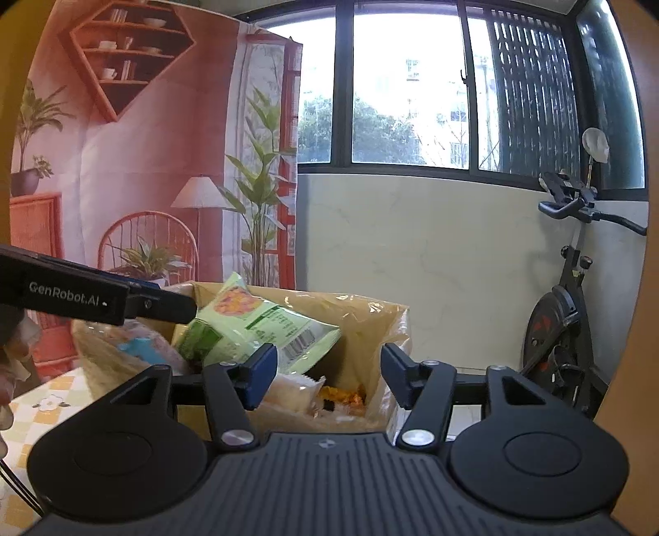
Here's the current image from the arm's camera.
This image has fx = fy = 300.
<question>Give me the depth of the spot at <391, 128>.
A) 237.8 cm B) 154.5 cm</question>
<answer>B</answer>
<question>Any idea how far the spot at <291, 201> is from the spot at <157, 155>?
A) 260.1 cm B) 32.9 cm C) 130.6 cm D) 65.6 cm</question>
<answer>D</answer>
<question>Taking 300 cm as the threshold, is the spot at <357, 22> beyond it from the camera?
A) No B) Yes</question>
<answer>A</answer>
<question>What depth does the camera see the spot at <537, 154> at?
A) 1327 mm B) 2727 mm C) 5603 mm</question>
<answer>A</answer>
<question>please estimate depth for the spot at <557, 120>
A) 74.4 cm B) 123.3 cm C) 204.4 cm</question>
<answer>B</answer>
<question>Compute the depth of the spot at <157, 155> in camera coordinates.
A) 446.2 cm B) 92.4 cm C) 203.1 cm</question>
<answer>B</answer>
